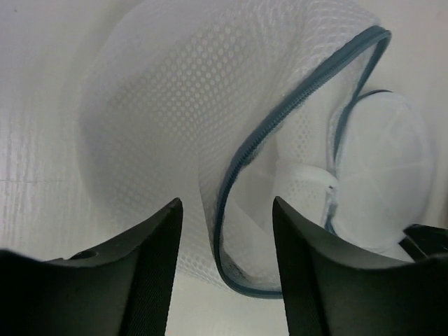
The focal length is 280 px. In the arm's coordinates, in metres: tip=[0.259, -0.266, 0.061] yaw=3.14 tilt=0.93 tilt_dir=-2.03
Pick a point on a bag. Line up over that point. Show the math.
Bag: pixel (182, 118)
Going straight down, the gripper lands at: (190, 192)
Gap right in the picture ≈ -0.006 m
Gap up in the picture ≈ 0.050 m
Picture right, in the arm's axes = (cos(yaw), sin(yaw)) = (cos(3.14), sin(3.14)) = (-1.000, 0.002)
Picture up, in the arm's axes = (-sin(yaw), cos(yaw)) = (-0.002, -1.000)
Move = gap right × picture right + gap up × picture up = -0.006 × (-1.000, 0.002) + 0.050 × (-0.002, -1.000) = (0.006, -0.050) m
Goal = tip + move = (0.259, -0.266) + (0.006, -0.050) = (0.265, -0.316) m
Distance to move = √(0.006² + (-0.050)²) = 0.050 m
Lined up already (within 0.02 m)? 0.050 ≥ 0.02, so no
